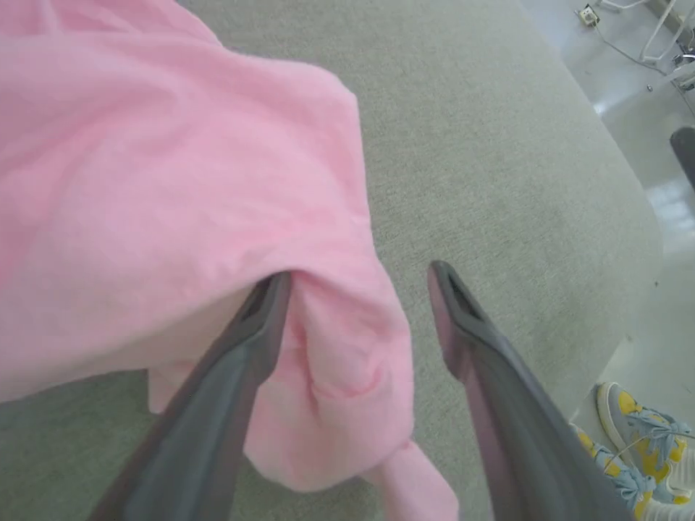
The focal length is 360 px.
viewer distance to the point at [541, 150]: 28 centimetres.
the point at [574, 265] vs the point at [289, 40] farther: The point at [574, 265].
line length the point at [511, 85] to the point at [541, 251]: 15 centimetres.
